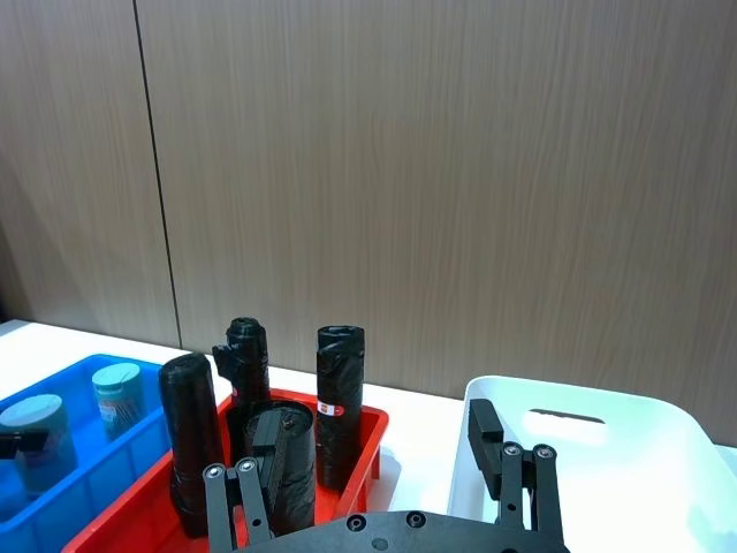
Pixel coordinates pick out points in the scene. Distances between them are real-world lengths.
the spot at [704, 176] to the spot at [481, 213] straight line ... 22 cm.
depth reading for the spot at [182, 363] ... 37 cm.
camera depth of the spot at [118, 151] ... 67 cm.
